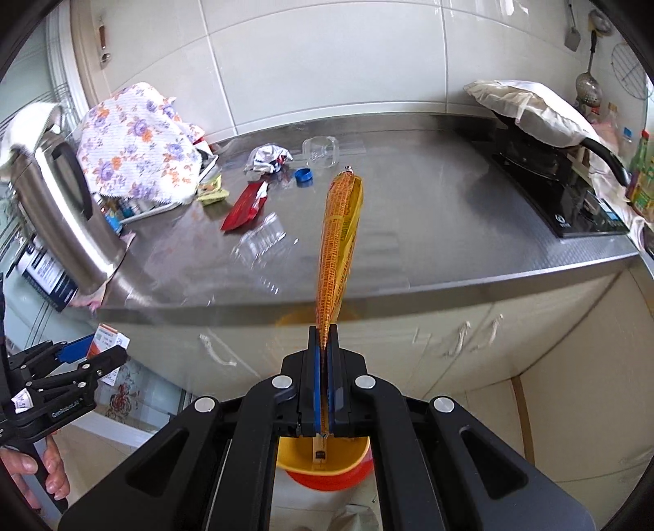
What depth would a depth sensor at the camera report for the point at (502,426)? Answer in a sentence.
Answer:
Judging by eye, the point at (502,426) is 655 millimeters from the camera.
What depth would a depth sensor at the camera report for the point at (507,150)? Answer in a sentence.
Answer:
Judging by eye, the point at (507,150) is 428 millimeters from the camera.
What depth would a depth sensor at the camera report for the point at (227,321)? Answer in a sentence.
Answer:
Judging by eye, the point at (227,321) is 302 millimeters from the camera.
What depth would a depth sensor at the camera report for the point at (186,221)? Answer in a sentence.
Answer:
Judging by eye, the point at (186,221) is 423 millimeters from the camera.
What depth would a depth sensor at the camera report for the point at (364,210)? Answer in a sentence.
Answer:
Judging by eye, the point at (364,210) is 353 millimeters from the camera.
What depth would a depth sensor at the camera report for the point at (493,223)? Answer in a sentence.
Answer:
Judging by eye, the point at (493,223) is 300 millimeters from the camera.
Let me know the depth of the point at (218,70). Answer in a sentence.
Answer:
The camera sees the point at (218,70) at a depth of 462 millimeters.
